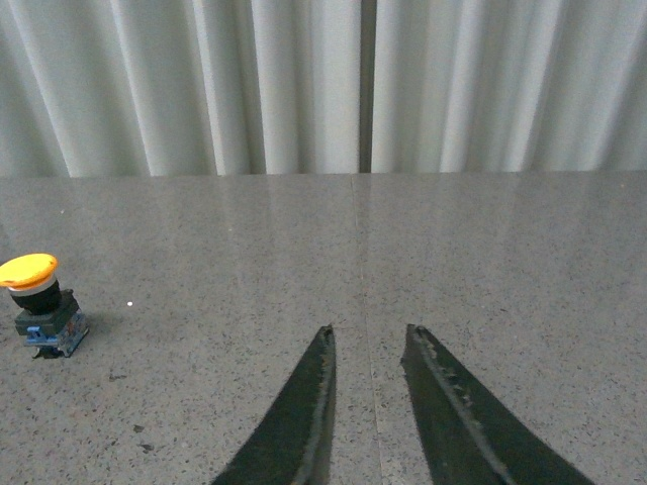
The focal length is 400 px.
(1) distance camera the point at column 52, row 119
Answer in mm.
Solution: 626 millimeters
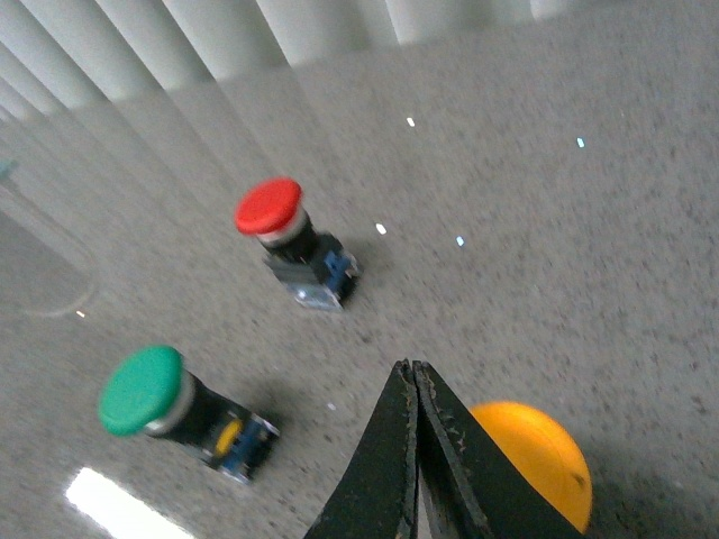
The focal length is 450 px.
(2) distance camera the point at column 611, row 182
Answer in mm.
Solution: 243 millimeters
